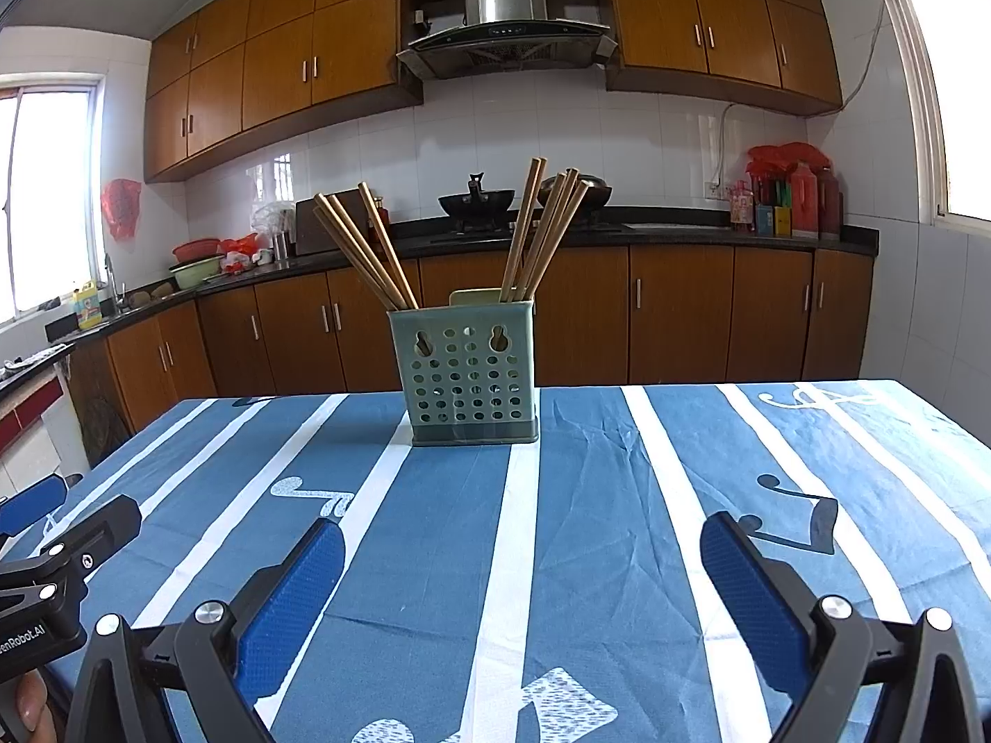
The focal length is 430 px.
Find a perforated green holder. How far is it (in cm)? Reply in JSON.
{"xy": [464, 357], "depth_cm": 40.1}
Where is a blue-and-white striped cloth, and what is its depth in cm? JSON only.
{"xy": [526, 664], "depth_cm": 20.9}
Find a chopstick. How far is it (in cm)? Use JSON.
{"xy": [537, 166], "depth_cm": 30.0}
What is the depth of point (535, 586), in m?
0.264
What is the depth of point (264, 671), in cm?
6.2
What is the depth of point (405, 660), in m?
0.210
